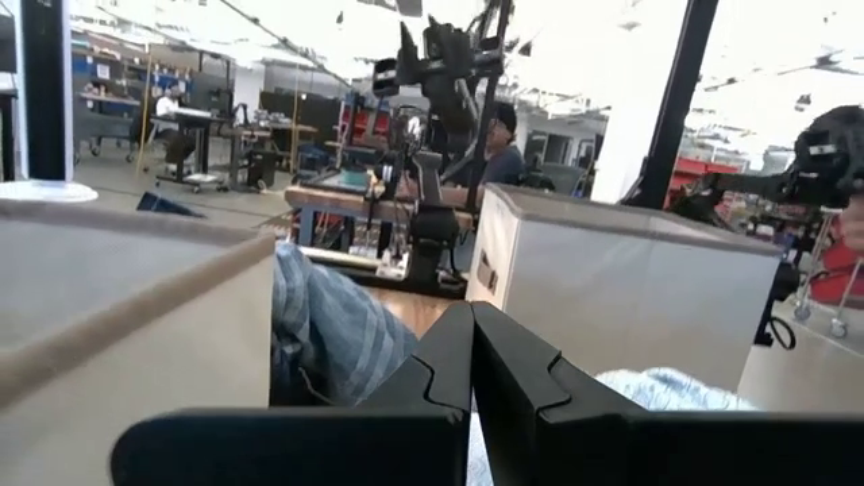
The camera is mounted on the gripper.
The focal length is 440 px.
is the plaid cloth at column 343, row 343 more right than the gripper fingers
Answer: No.
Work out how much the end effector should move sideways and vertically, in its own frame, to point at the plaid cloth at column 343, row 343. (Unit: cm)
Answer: 8.5 left and 13.9 down
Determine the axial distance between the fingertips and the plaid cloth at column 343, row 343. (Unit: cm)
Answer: 21.0
